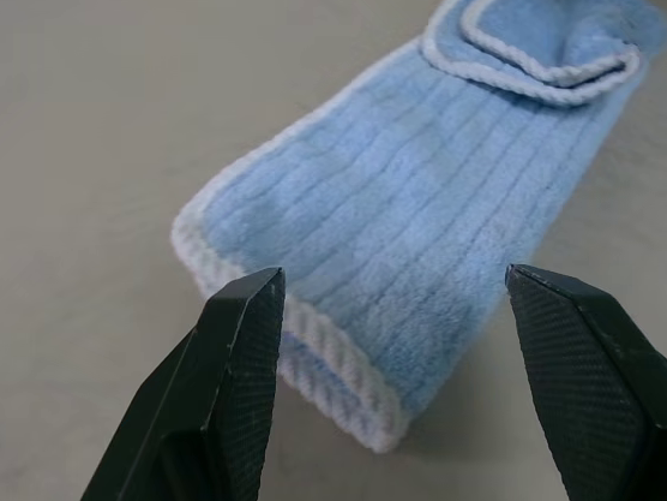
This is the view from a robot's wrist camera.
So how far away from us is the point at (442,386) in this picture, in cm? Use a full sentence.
Along the camera's viewing axis, the point at (442,386) is 13.2 cm out.

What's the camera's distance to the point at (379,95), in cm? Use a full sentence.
From where the picture was taken, the point at (379,95) is about 20.1 cm away.

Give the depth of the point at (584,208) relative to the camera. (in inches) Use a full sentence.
Measured from the camera, the point at (584,208) is 7.4 in away.

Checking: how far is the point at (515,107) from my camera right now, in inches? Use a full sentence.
The range from the camera to the point at (515,107) is 8.3 in.

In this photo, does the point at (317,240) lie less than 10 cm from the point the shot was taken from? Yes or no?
No.

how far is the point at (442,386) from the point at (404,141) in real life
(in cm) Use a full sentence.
The distance of the point at (404,141) from the point at (442,386) is about 9.6 cm.

